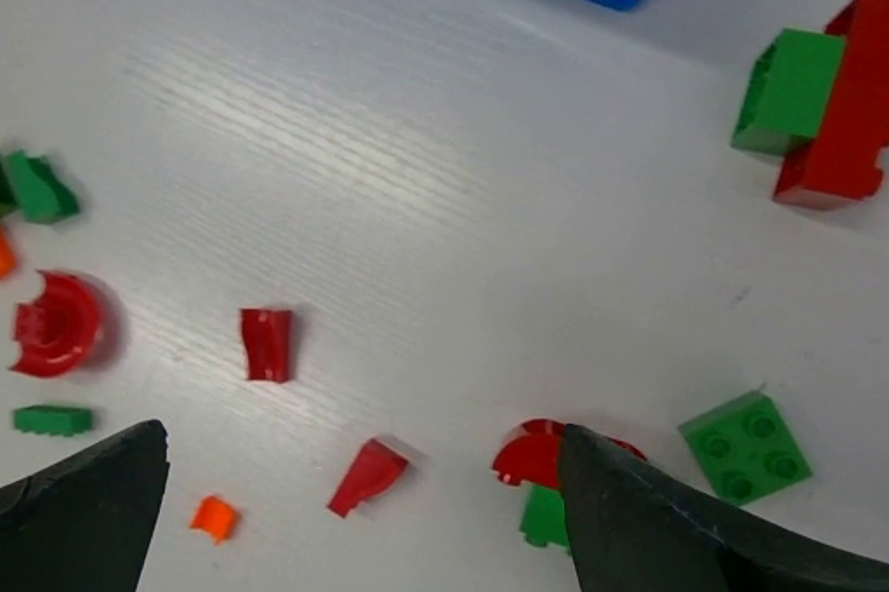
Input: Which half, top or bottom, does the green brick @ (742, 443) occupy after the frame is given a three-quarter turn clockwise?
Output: Top
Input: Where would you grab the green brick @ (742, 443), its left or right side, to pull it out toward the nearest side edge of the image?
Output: Right
